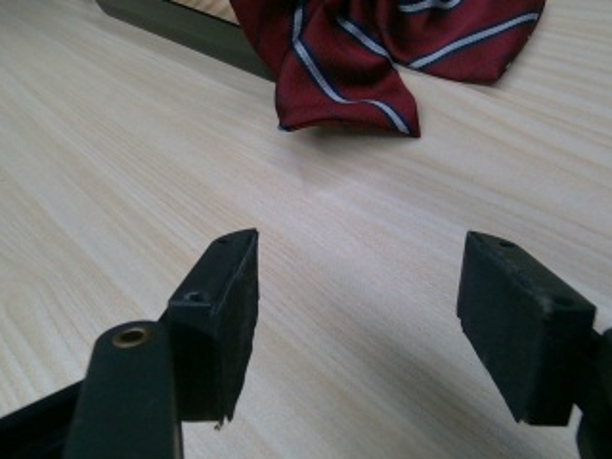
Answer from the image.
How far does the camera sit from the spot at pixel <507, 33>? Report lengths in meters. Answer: 0.185 meters
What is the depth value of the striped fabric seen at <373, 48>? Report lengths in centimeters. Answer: 19.6 centimeters
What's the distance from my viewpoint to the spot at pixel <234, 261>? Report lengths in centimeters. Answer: 8.5 centimeters
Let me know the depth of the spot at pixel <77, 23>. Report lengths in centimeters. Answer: 29.9 centimeters
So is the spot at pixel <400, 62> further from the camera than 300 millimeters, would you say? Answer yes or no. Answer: no
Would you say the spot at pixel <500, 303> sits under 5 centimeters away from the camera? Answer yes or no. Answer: no
